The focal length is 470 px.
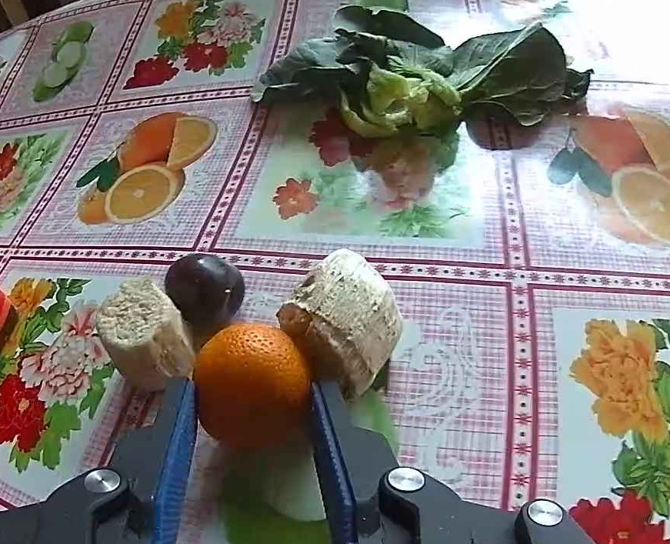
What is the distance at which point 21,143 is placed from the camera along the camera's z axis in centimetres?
28.1

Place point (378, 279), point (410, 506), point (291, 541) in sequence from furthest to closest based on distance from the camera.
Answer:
point (378, 279)
point (291, 541)
point (410, 506)

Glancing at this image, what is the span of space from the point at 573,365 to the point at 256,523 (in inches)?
4.21

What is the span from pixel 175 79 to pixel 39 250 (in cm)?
14.2

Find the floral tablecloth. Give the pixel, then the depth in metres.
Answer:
[507,231], 0.174 metres

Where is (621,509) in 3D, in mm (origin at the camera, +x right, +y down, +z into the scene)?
(85, 65, 104)

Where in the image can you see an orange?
(253,382)

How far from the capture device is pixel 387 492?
0.078 m

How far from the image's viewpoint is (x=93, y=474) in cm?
7.2

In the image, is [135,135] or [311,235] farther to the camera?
[135,135]

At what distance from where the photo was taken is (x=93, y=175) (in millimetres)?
242

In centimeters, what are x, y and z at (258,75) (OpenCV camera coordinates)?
(-4.2, -11.7, 26.4)

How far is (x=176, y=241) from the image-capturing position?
0.194 m

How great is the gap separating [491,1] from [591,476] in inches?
11.07

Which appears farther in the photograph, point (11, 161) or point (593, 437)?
point (11, 161)

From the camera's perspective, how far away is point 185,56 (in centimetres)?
28.4

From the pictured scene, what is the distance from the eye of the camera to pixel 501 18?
257 mm

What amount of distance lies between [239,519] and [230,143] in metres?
0.182

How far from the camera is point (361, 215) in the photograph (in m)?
0.190
